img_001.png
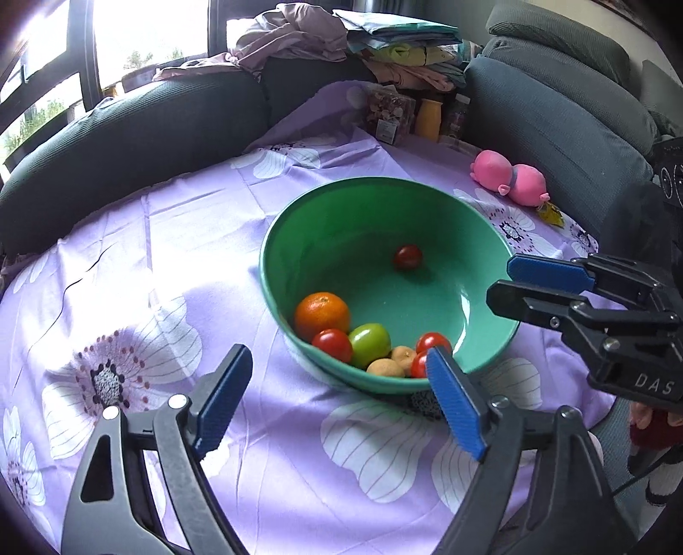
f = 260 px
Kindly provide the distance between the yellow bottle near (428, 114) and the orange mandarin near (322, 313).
about 64.1cm
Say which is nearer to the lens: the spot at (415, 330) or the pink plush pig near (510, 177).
the spot at (415, 330)
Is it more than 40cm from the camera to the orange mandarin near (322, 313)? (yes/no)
no
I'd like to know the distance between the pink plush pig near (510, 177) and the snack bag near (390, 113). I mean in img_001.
about 28.5cm
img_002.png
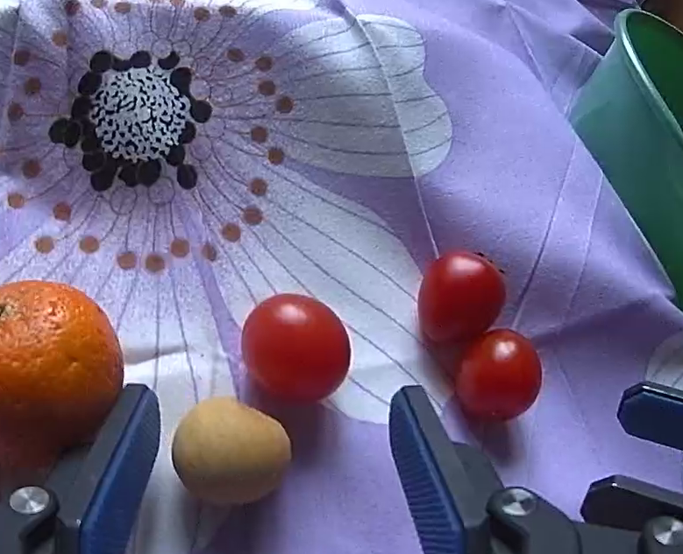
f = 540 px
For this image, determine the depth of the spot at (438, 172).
about 19.3cm
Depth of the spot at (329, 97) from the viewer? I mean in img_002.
about 18.2cm
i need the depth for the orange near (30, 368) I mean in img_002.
about 8.7cm
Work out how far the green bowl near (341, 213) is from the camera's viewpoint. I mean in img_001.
about 26.2cm
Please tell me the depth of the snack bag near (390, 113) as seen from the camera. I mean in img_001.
about 47.7cm
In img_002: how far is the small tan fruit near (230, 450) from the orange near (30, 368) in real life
about 4.5cm
